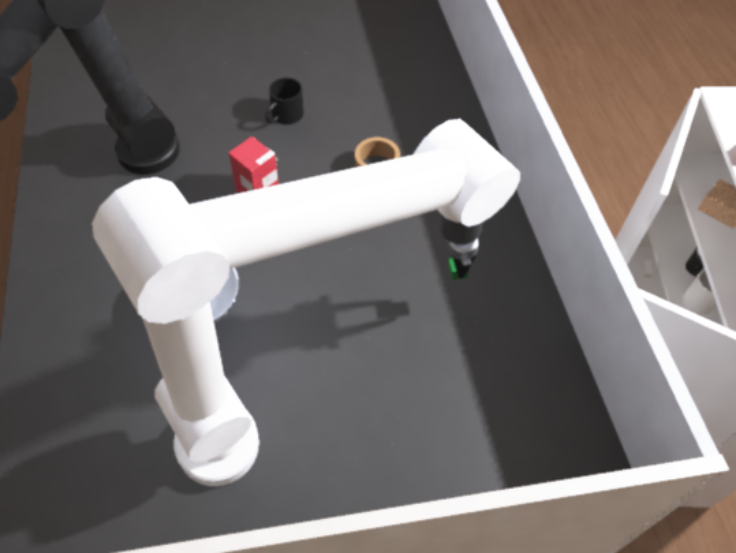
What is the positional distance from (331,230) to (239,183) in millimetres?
672

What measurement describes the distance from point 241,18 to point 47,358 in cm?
102.5

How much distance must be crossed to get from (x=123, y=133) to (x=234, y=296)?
451 millimetres

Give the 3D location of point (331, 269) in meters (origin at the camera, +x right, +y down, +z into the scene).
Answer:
(-0.074, -0.014, 1.422)

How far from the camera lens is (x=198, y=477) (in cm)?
116.0

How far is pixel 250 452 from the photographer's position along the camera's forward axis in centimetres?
118.3

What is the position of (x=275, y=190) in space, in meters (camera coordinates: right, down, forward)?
(-0.108, -0.100, 0.825)

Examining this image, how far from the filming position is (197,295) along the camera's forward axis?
753mm

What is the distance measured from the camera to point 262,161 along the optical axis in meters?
1.408

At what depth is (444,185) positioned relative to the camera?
0.976 meters

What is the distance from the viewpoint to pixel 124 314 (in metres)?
1.353

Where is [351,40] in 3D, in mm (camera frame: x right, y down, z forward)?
(-41, -597, 1795)

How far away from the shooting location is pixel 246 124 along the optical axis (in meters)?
1.630

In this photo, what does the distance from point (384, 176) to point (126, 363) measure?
2.193ft

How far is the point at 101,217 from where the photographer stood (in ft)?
2.394

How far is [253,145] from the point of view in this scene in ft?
4.695

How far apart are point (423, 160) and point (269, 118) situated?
2.321 feet
